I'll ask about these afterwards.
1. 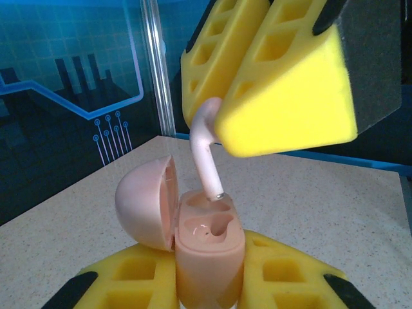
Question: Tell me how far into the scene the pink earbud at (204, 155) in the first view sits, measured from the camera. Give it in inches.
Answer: 2.9

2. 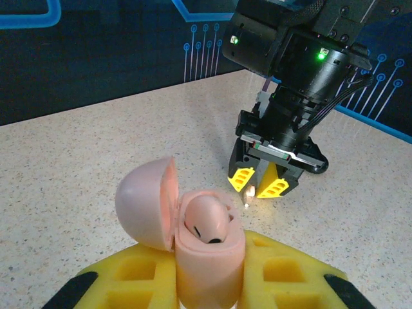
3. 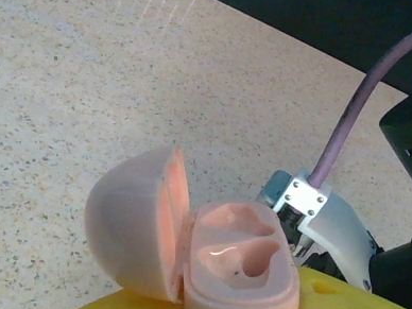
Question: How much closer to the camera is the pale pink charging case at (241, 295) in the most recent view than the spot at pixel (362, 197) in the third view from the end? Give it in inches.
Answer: 16.9

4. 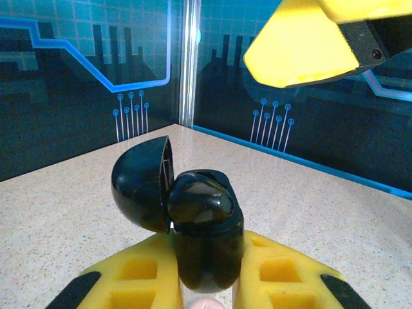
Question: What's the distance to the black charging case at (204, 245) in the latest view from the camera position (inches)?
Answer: 2.6

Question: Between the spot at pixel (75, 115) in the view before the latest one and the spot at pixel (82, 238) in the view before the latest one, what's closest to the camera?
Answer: spot at pixel (82, 238) in the view before the latest one

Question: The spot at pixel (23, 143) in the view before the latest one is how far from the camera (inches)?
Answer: 12.1

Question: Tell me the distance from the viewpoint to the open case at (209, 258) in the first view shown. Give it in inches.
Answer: 2.4

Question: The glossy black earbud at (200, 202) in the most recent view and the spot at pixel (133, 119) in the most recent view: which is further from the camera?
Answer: spot at pixel (133, 119) in the most recent view

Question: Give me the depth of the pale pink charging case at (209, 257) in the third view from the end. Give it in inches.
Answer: 2.4

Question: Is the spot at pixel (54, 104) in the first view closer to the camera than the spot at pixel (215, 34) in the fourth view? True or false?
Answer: True.

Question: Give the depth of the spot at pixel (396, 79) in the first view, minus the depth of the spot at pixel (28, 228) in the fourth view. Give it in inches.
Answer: -12.0

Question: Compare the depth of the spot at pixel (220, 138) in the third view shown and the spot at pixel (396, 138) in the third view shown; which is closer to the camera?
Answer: spot at pixel (396, 138) in the third view shown

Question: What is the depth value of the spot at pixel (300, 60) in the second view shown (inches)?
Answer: 9.2

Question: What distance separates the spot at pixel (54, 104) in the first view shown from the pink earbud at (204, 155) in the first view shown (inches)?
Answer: 24.5

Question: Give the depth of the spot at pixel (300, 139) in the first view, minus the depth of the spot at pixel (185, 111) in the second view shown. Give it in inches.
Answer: -17.5

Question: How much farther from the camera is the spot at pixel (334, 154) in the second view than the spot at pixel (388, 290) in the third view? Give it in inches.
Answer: 9.5

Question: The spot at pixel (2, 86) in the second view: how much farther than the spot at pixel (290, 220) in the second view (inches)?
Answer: 2.3

